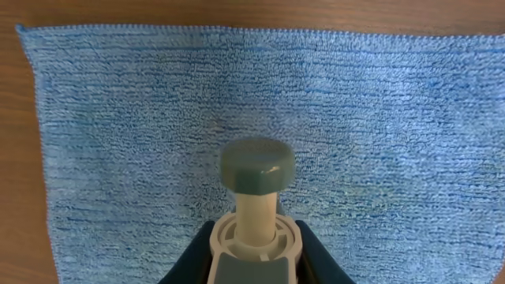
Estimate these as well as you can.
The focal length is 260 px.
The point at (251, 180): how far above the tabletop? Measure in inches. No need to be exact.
It's 4 inches up.
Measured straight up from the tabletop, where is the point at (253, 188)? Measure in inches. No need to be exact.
Its height is 3 inches.
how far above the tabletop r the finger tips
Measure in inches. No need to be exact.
I'd estimate 3 inches.
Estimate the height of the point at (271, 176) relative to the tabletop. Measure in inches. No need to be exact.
Its height is 3 inches.
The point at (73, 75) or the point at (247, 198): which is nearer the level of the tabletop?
The point at (73, 75) is lower.
